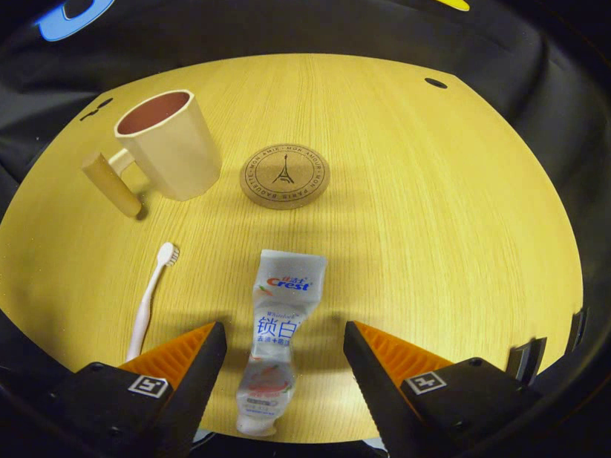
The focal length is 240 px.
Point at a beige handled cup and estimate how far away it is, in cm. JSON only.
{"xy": [162, 132], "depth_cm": 15.4}
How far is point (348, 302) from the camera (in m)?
0.166
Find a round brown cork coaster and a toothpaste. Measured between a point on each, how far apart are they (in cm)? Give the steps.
Round brown cork coaster: at (283, 175), depth ~ 23.1 cm
Toothpaste: at (287, 288), depth ~ 15.3 cm
Offset in the image plane ~ 10.4 cm
Depth offset = 23.1 - 15.3 = 7.8 cm
Total distance = sqrt(offset in the image plane**2 + depth offset**2) = sqrt(10.4**2 + 7.8**2) = 13.0 cm
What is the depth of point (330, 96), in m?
0.311
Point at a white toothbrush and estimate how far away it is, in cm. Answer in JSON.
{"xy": [168, 253], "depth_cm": 19.2}
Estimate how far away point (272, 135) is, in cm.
27.0
